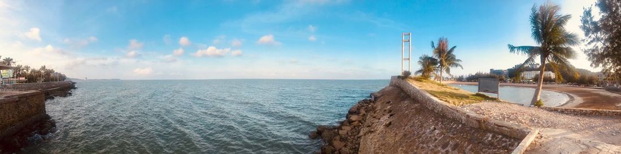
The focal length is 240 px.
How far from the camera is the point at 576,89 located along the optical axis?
40.9 m

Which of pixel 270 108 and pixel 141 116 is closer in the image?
pixel 141 116

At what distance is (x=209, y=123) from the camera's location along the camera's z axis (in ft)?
77.7

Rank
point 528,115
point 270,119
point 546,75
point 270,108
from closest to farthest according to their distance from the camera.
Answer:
point 528,115, point 270,119, point 270,108, point 546,75

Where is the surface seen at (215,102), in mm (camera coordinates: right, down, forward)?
(-16697, 4409, 42406)

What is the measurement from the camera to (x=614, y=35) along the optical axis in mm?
15453

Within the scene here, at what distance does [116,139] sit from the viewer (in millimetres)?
18219

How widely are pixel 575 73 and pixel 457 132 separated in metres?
14.6

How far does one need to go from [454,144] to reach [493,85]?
43.9ft

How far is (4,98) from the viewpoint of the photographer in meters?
18.8

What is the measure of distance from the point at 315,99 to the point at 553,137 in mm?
38635

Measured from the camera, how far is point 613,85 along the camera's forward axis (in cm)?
4066

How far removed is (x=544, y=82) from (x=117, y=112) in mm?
95711

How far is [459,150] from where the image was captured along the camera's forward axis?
29.1 ft

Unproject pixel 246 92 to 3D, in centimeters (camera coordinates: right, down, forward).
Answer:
(-1865, 439, 7094)

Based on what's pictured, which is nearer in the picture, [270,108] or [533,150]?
[533,150]

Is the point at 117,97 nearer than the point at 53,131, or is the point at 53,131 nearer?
the point at 53,131

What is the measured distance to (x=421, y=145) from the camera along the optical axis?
35.2 ft

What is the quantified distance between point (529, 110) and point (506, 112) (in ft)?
8.87

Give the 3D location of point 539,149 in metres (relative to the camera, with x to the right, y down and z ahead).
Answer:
(6.63, 2.08, 6.98)

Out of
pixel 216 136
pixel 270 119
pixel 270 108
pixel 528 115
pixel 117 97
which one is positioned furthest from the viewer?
pixel 117 97

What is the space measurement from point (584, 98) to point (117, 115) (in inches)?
2050

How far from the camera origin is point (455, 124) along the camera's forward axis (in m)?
10.6
